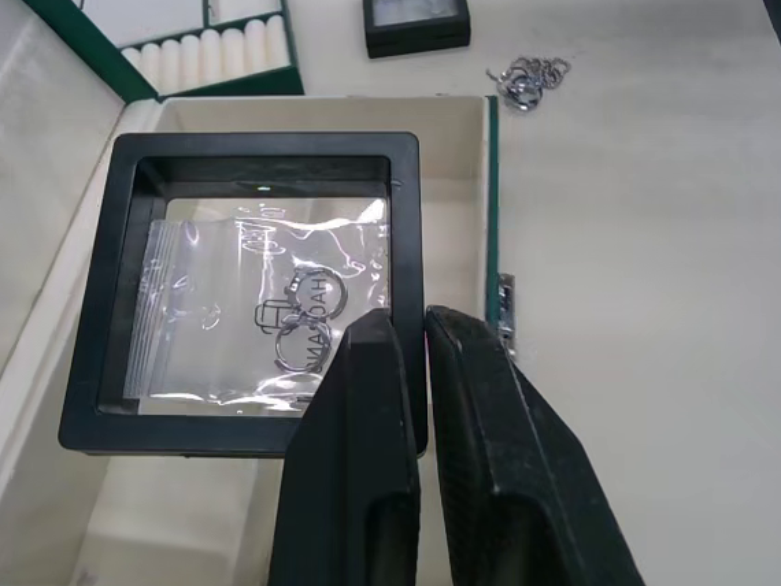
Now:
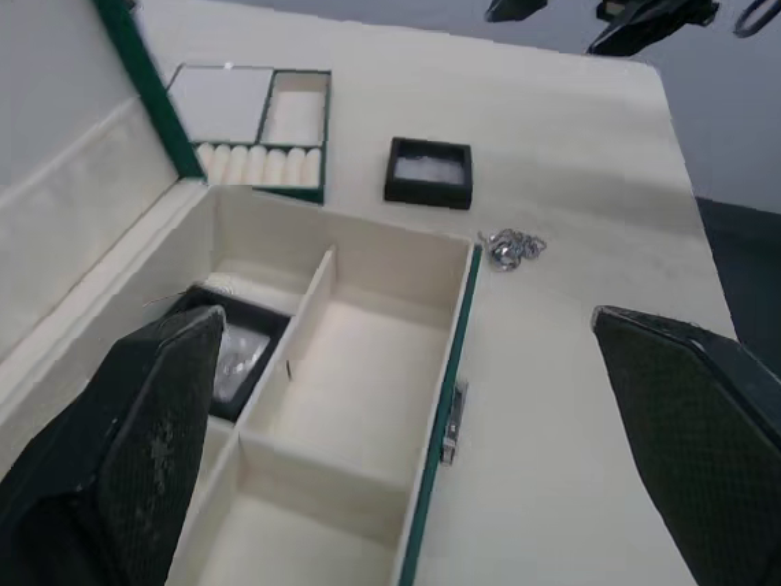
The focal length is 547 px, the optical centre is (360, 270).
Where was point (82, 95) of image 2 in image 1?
out of view
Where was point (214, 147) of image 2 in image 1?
[159, 45]
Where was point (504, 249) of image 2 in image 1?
[521, 85]
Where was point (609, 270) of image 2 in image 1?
[647, 80]
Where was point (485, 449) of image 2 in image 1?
[543, 330]
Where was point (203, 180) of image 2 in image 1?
[154, 97]
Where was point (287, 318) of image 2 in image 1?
hidden
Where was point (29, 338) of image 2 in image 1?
[21, 341]
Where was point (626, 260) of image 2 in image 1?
[667, 63]
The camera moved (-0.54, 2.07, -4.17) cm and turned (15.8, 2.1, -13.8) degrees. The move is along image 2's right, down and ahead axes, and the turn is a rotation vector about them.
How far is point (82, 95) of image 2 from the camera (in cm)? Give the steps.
Same point in image 1: out of view, so can't triangulate
Estimated depth ≈ 26.9 cm
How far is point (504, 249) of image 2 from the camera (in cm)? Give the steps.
Same point in image 1: (521, 85)
Lens distortion: small
Corrected for the turn = (521, 85) rotated by (-15.8, -2.1, 13.8) degrees = (513, 280)
Disparity in y = 280 - 249 = 31 px
Pixels from centre = 280 - 270 = 10 px
Depth = (focal length × move down - pixels from centre × move ahead) / disparity = (547 × 2.07 - 10 × (-4.17)) / 31 = (1132.29 - (-41.7)) / 31 = 1173.99 / 31 = 37.9 cm
